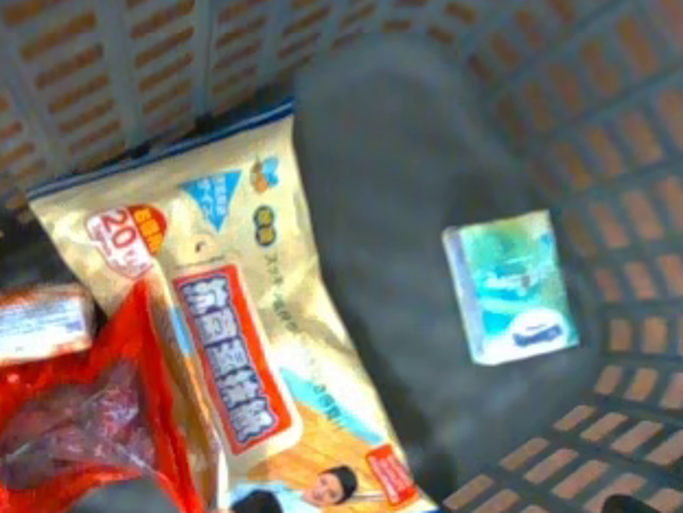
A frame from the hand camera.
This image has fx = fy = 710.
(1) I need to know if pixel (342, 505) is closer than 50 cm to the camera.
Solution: yep
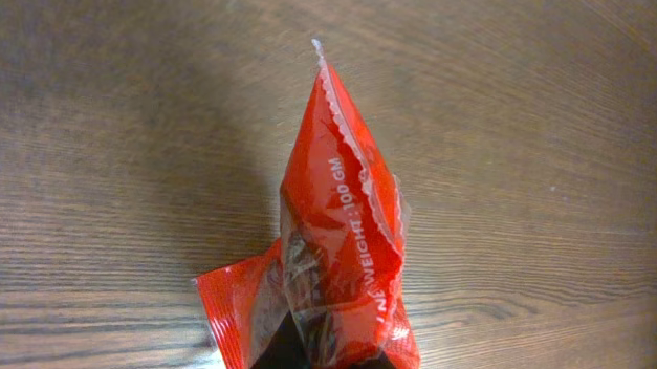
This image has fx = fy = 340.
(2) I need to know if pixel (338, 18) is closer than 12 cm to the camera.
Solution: nope
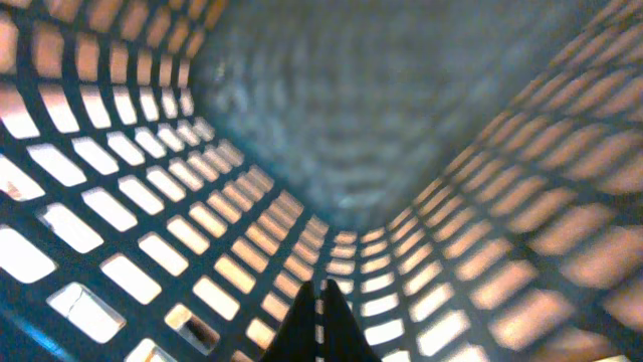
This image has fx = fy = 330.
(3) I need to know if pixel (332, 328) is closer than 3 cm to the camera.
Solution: nope
